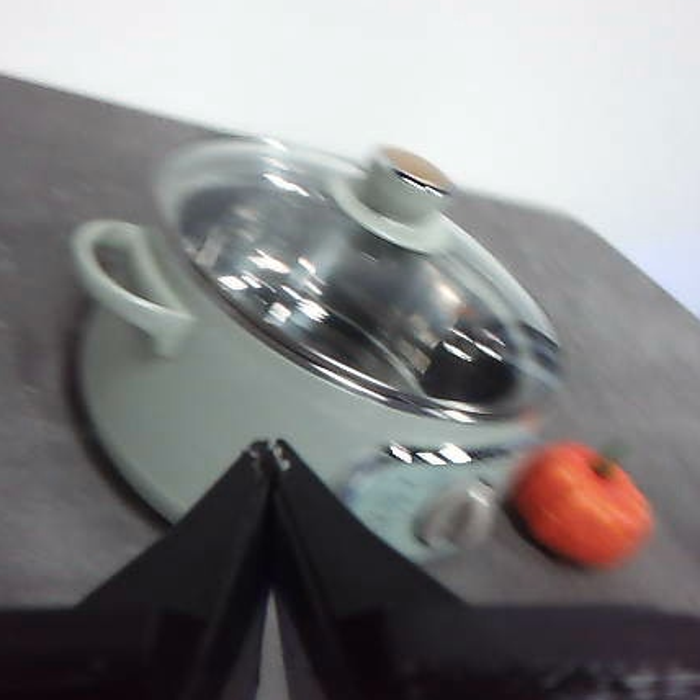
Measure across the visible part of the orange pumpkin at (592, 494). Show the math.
True size ≈ 7.4 cm
Opposite edges: (542, 544), (619, 468)
Size in pixels = √((619 - 542)² + (544 - 468)²) = 108 px
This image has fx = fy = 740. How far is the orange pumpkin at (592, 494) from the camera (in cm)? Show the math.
Distance = focal length · true size / size in pixels = 740 · 7.4 / 108 = 50.7 cm
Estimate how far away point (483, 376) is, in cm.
43.6
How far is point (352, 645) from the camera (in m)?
0.067
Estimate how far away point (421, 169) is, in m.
0.373
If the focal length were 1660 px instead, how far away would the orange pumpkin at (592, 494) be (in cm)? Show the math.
Distance = focal length · true size / size in pixels = 1660 · 7.4 / 108 = 113.7 cm
